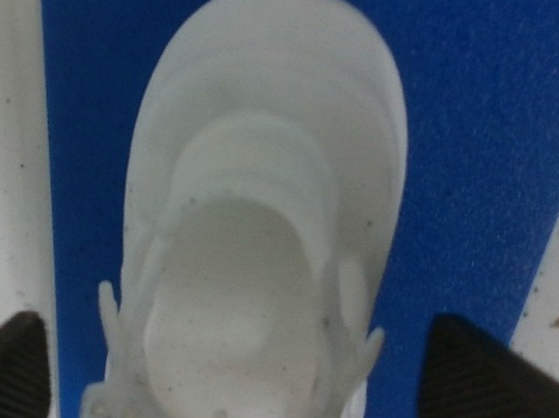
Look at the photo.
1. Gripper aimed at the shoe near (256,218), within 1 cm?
no
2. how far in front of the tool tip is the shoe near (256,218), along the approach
14 mm
